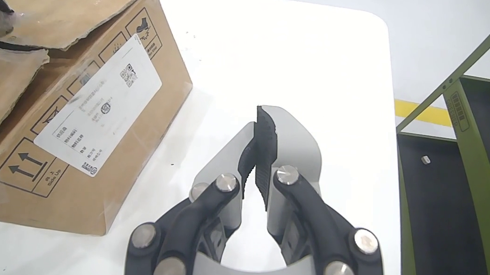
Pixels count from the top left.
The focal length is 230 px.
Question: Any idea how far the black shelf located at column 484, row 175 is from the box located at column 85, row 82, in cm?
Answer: Close to 68.6 centimeters.

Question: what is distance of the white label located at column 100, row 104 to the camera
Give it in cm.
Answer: Depth: 20.1 centimeters.

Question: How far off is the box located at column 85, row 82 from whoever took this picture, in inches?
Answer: 7.2 inches, roughly.

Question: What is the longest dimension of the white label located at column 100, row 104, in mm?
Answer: Best guess, 126 millimeters.

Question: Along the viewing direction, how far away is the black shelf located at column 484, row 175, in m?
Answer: I'd say 0.435 meters.

